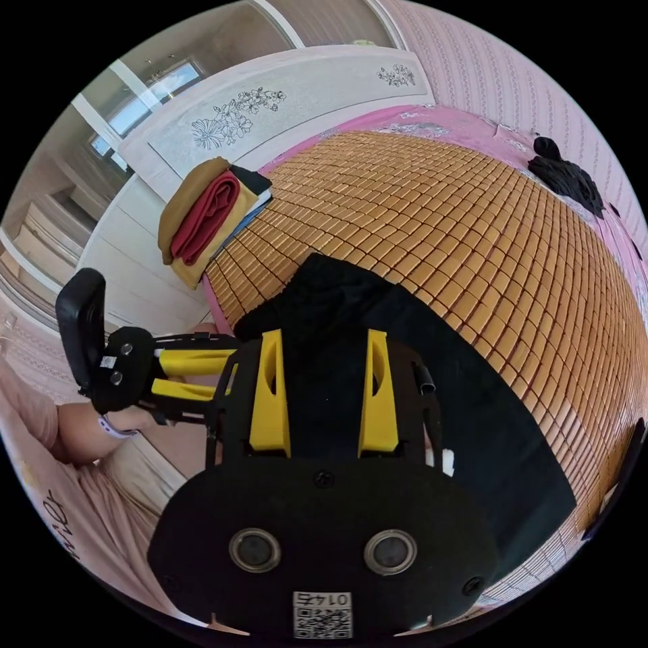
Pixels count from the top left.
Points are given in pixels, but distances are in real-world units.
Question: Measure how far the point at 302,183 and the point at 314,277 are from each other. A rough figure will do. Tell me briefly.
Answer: roughly 44 centimeters

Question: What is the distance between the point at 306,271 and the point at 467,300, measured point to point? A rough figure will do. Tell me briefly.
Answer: Around 27 centimeters, point to point.

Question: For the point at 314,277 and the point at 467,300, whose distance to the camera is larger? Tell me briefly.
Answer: Farther: the point at 314,277

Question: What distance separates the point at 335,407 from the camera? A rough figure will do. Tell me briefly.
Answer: Close to 23 centimeters.

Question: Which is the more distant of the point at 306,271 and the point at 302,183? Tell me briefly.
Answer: Farther: the point at 302,183

